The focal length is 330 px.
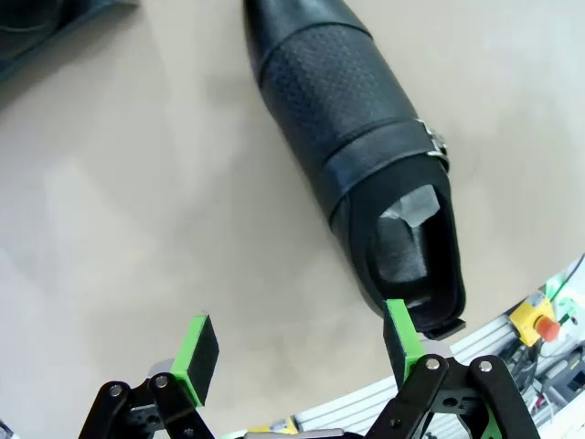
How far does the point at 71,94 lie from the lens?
0.200 meters

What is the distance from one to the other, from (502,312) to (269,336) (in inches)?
10.37

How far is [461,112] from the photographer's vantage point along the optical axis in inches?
9.68

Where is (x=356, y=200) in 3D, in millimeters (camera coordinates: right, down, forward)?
(31, -12, 165)

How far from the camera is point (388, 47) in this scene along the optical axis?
22.3cm

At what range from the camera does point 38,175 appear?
0.212 meters

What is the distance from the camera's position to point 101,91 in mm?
204

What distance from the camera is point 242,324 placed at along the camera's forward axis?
0.900 feet

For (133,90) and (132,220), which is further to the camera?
(132,220)

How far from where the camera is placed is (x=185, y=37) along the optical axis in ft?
0.665

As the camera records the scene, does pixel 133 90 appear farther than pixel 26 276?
No

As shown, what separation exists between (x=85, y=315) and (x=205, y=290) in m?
0.121

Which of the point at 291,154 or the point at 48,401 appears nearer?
the point at 291,154

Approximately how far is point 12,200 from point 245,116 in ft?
0.713

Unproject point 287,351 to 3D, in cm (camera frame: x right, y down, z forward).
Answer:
(-0.6, 11.6, 29.0)

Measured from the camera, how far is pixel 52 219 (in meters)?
0.224

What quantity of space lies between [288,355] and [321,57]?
24.7 centimetres
